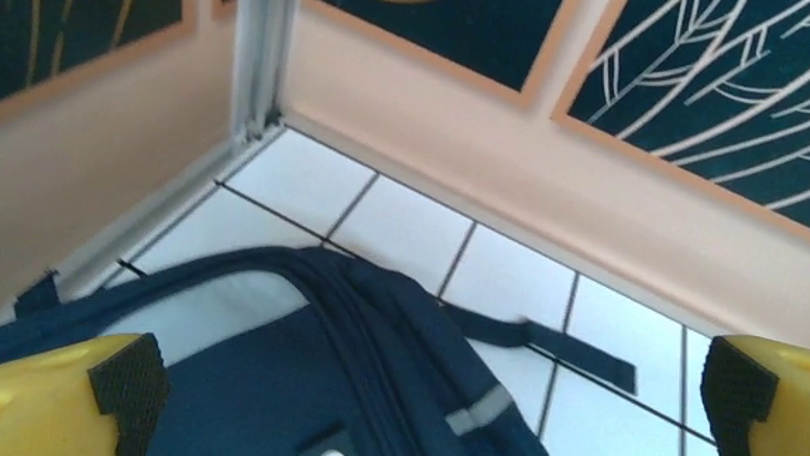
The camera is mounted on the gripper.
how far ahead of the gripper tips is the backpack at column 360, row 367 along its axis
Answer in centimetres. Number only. 14.4
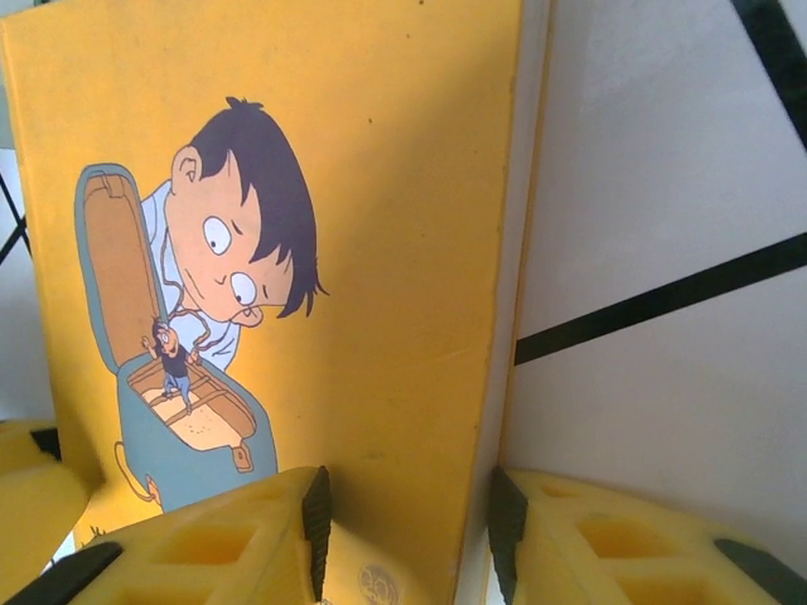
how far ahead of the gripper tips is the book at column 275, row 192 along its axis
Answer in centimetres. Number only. 1.7
